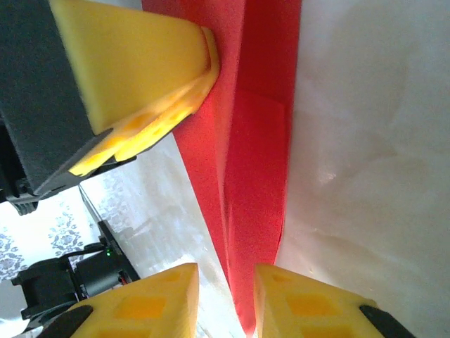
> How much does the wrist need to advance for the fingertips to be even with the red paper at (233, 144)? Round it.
3 centimeters.
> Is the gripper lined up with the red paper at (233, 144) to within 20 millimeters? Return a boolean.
False
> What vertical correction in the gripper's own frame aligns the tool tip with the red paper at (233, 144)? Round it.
Up: 4 centimeters.
